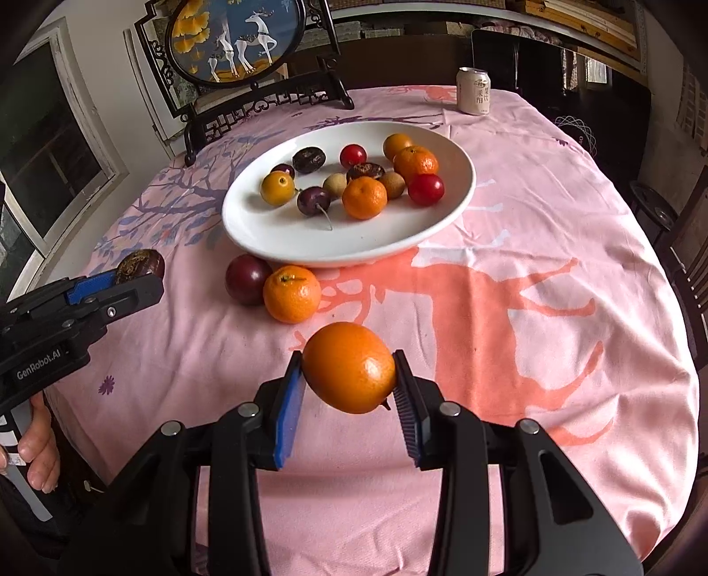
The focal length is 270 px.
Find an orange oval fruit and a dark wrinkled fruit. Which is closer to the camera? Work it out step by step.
Orange oval fruit: pixel (365, 196), depth ~ 21.5 cm
Dark wrinkled fruit: pixel (310, 158), depth ~ 29.0 cm
Compare the depths: 21.5 < 29.0
Answer: orange oval fruit
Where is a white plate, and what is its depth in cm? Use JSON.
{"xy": [281, 235], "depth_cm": 24.3}
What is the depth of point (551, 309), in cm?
15.5
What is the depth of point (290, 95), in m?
0.489
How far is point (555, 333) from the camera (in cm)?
14.5
